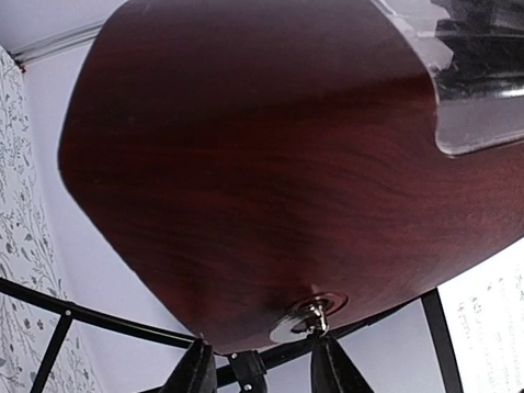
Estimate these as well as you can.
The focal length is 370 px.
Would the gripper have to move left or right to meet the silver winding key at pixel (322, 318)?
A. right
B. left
A
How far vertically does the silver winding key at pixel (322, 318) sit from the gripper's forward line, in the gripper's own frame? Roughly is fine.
10 mm up
